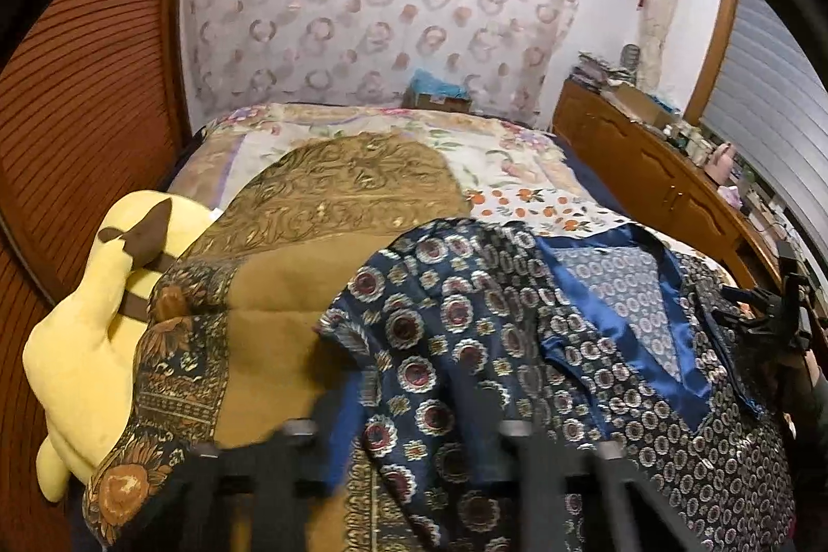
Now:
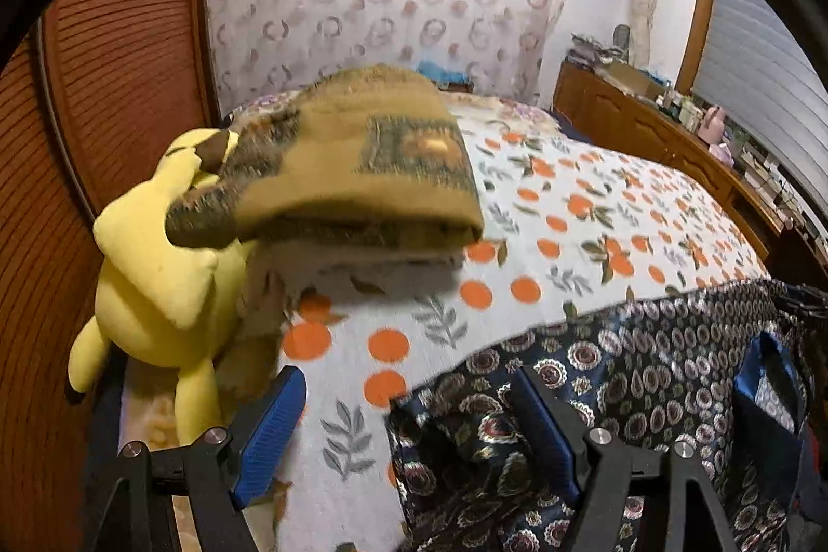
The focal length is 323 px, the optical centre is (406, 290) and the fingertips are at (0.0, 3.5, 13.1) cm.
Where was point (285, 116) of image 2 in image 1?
[210, 308]
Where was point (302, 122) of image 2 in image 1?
[234, 332]
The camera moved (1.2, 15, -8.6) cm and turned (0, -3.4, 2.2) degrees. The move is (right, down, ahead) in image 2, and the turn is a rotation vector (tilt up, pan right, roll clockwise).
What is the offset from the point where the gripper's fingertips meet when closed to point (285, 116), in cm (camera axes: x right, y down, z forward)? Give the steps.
Same point in image 1: (210, 308)
Lens distortion: too large to triangulate
Estimated depth ≈ 22.1 cm
Right of the camera ≈ -9.8 cm
Down from the camera ≈ -14.1 cm
From the fingertips = (right, down, depth) - fingertips = (-9.8, -14.1, 22.1) - (0.0, 3.5, 13.1) = (-9.8, -17.6, 9.0) cm
Would the fingertips close on that exact spot? no
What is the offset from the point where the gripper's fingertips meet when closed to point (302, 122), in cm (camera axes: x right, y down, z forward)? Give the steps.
Same point in image 1: (234, 332)
Lens distortion: too large to triangulate
Estimated depth ≈ 21.6 cm
Right of the camera ≈ -8.0 cm
Down from the camera ≈ -13.0 cm
From the fingertips = (right, down, depth) - fingertips = (-8.0, -13.0, 21.6) - (0.0, 3.5, 13.1) = (-8.0, -16.5, 8.5) cm
Would the fingertips close on that exact spot? no
